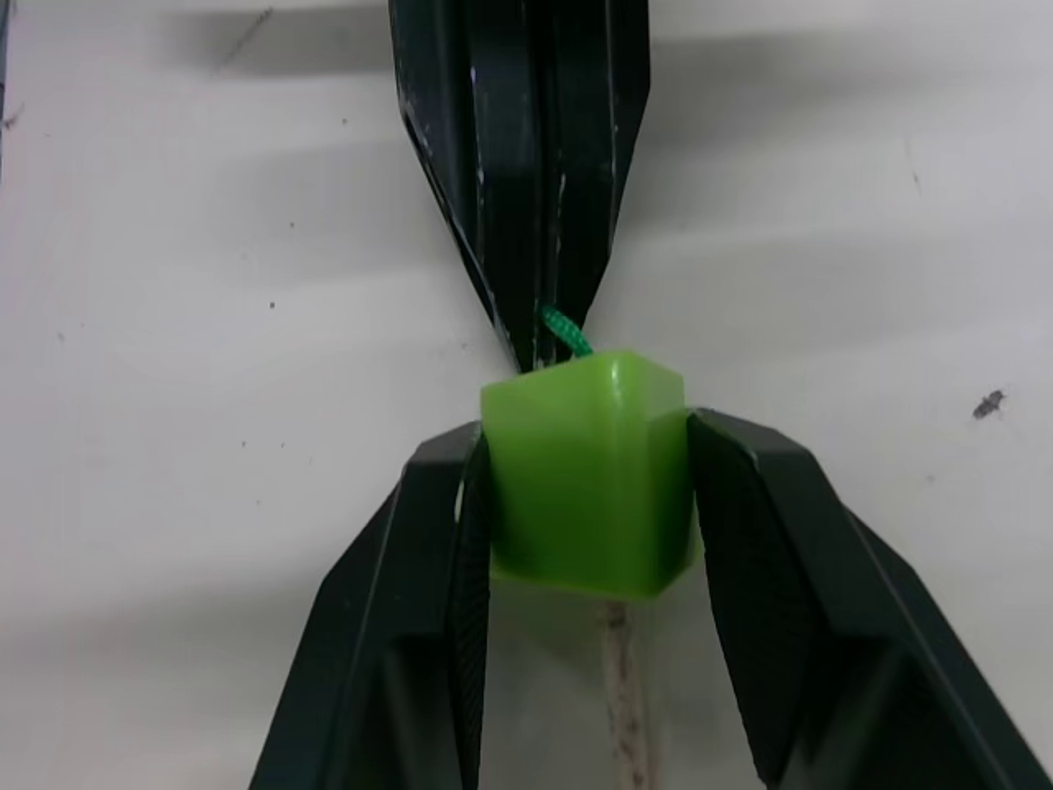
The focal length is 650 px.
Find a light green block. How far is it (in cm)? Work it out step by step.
Location: (589, 476)
Opposite edges: (581, 357), (597, 597)
Size in the image = √((597 − 581)² + (597 − 357)²) = 241 px
Real size ≈ 3.0 cm
Depth = focal length × real size ÷ size in the image = 650 × 3.0 ÷ 241 = 8.1 cm
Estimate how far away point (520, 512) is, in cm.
8.6
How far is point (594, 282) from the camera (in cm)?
9.5
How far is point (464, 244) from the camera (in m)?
0.091
